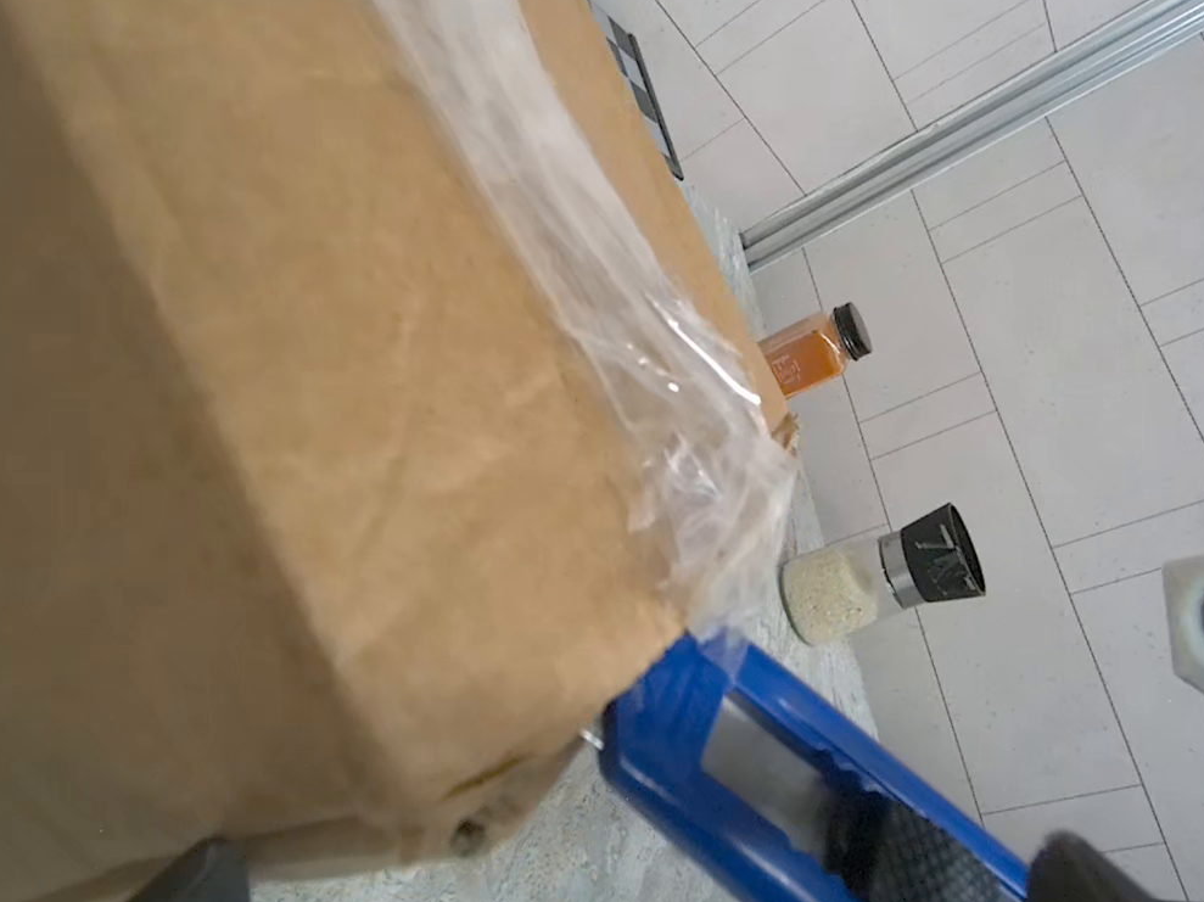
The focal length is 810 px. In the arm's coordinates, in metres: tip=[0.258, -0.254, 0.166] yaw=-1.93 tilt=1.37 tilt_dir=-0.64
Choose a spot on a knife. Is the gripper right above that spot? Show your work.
Knife: at (770, 808)
Spot straight below the gripper: (628, 883)
Error right in the picture ≈ 0.009 m
Error up in the picture ≈ 0.008 m
Picture right, in the arm's axes = (cos(yaw), sin(yaw)) = (cos(-1.93), sin(-1.93)) = (-0.352, -0.936)
Picture up, in the arm's axes = (-sin(yaw), cos(yaw)) = (0.936, -0.352)
Move = error right * picture right + error up * picture up = 0.009 * (-0.352, -0.936) + 0.008 * (0.936, -0.352) = (0.004, -0.011) m
Target = tip + move = (0.258, -0.254) + (0.004, -0.011) = (0.262, -0.265) m
Length of the move = sqrt(0.004^2 + (-0.011)^2) = 0.012 m
Lined up (within 0.02 m)? 0.012 < 0.02, so yes
